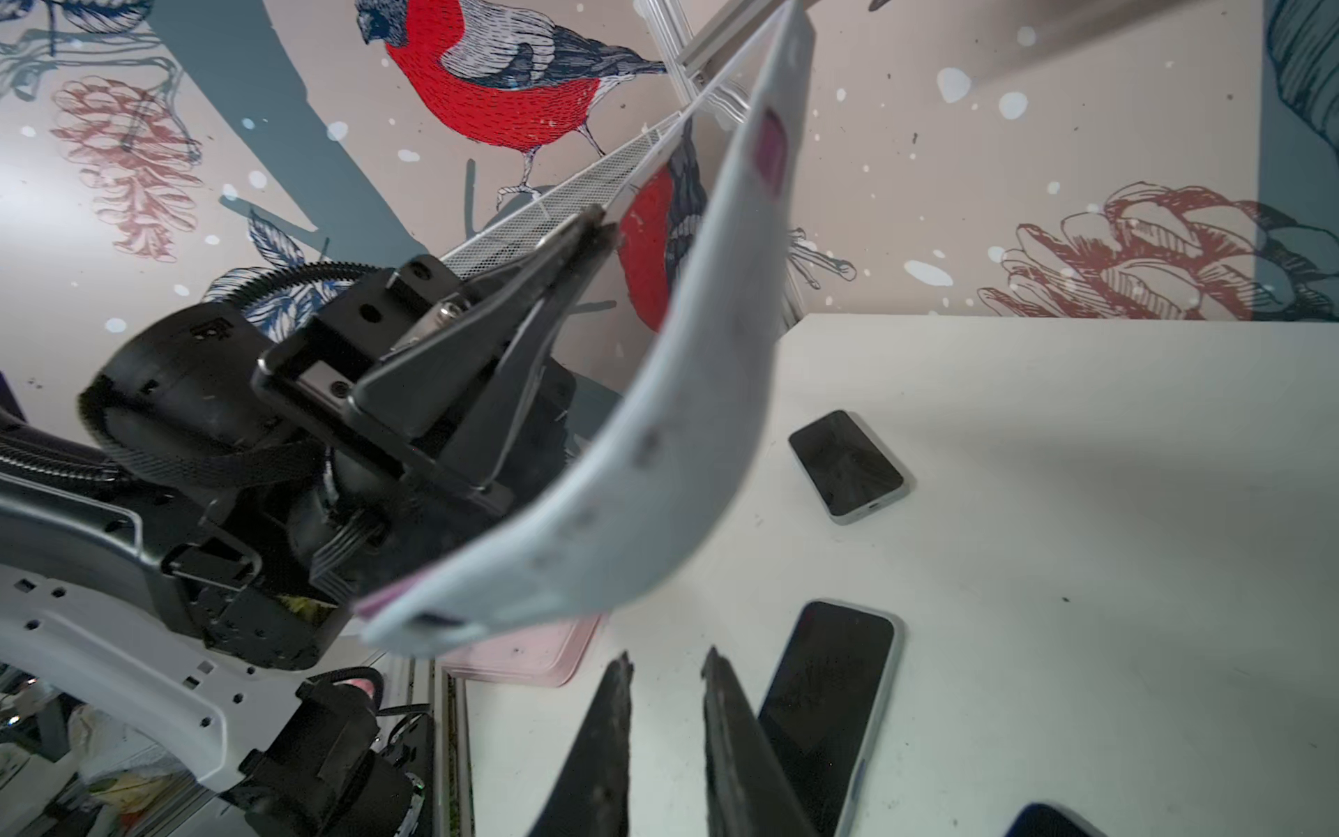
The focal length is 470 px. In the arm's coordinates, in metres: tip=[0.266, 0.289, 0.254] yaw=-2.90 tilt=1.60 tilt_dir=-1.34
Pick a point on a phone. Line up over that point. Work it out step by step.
Phone: at (825, 702)
Where the gripper would land: below the image
Offset right in the image ≈ -0.002 m
Offset up in the image ≈ 0.142 m
Image right, in the arm's axes = (cos(yaw), sin(yaw)) = (cos(-2.90), sin(-2.90)) = (-0.971, -0.239)
Image up, in the arm's axes = (-sin(yaw), cos(yaw)) = (0.239, -0.971)
Move = offset right × image right + offset up × image up = -0.002 × (-0.971, -0.239) + 0.142 × (0.239, -0.971) = (0.036, -0.137) m
Goal = tip + move = (0.266, 0.289) + (0.036, -0.137) = (0.302, 0.152) m
Distance to move = √(0.036² + (-0.137)²) = 0.142 m
Lined up to begin with (within 0.02 m)? 0.142 ≥ 0.02, so no
